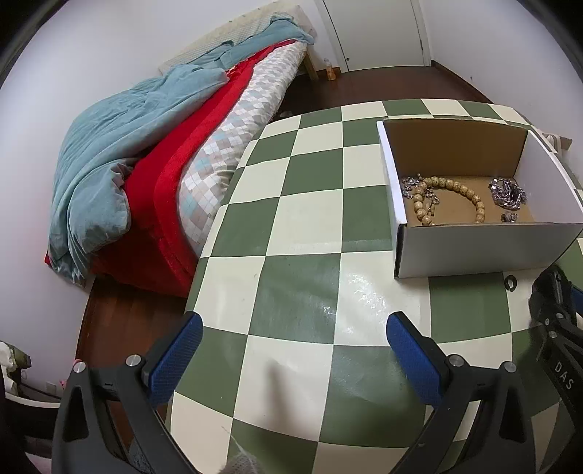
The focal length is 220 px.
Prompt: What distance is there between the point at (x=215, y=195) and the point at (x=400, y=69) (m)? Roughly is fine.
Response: Approximately 2.14 m.

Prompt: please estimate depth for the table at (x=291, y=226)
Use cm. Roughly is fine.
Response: I'd say 22 cm.

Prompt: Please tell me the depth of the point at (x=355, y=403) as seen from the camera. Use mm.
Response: It's roughly 123 mm from the lens.

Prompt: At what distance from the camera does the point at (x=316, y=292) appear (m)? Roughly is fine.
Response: Approximately 0.18 m.

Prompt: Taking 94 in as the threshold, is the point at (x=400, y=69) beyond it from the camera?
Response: no

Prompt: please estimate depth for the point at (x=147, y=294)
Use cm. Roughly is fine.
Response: The camera is 91 cm from the point at (x=147, y=294).

